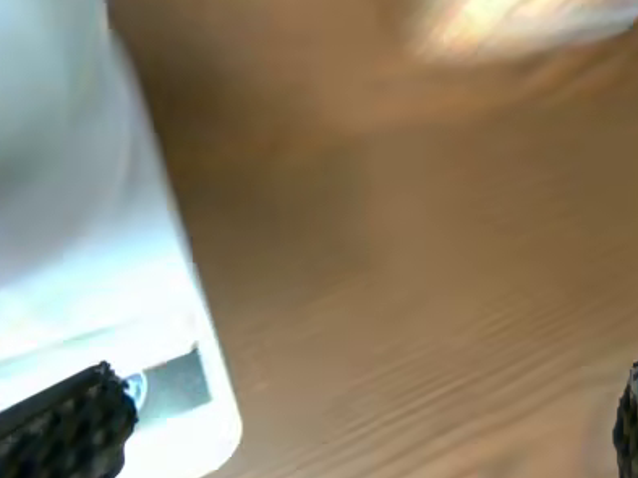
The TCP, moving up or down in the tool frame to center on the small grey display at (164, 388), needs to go 6.2 centimeters down.
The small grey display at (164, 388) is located 11.8 centimeters from the end effector's fingertips.
